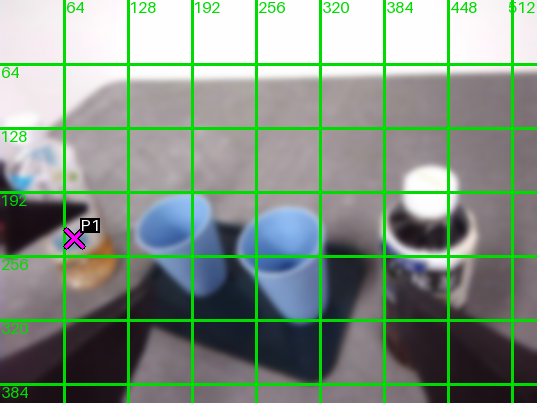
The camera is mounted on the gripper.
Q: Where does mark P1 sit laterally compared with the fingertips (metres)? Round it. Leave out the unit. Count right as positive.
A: -0.23
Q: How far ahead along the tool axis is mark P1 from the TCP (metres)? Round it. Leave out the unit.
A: 0.28
